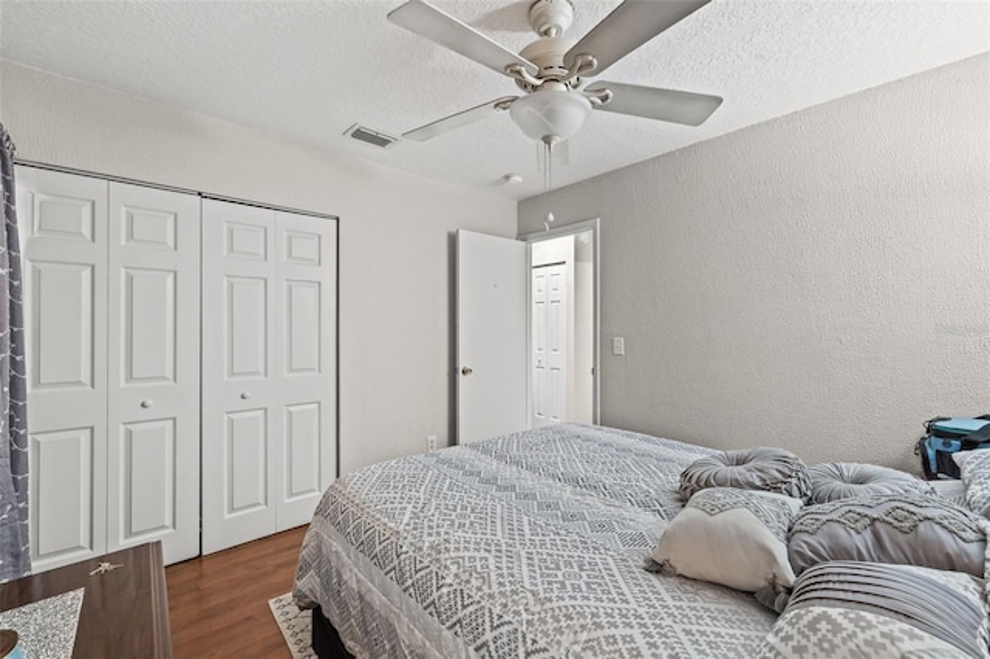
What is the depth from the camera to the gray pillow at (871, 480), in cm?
131.8
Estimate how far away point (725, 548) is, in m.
1.001
